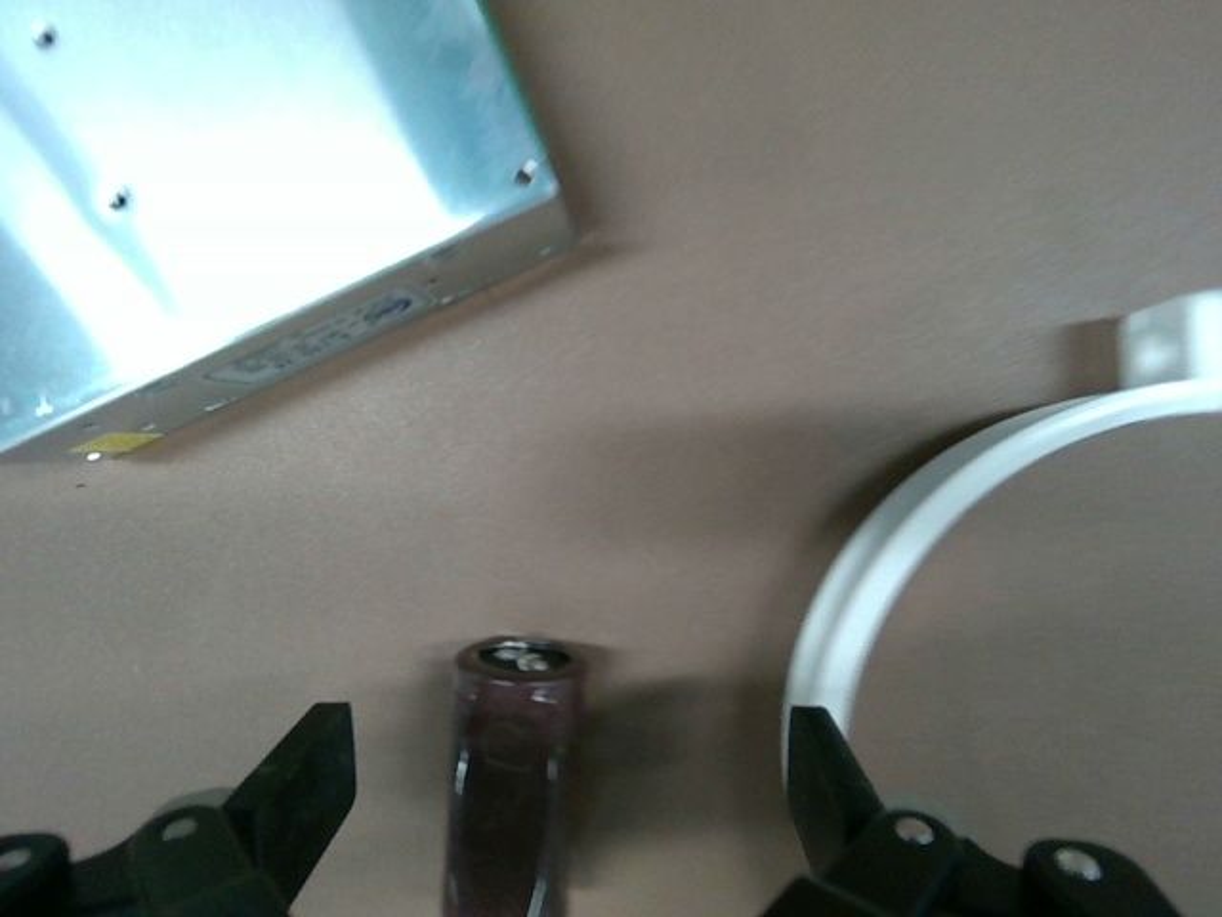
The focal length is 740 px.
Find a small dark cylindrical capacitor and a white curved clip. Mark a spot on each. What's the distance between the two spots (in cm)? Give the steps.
Small dark cylindrical capacitor: pixel (516, 682), depth ≈ 15.7 cm
White curved clip: pixel (1169, 342), depth ≈ 15.5 cm
Gap in the image plane ≈ 15.6 cm
Depth gap = 15.7 - 15.5 = 0.2 cm
Distance = √(gap in the image plane² + depth gap²) = √(15.6² + 0.2²) = 15.6 cm
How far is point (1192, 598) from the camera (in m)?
0.174
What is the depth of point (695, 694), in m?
0.180
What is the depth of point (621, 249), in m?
0.176
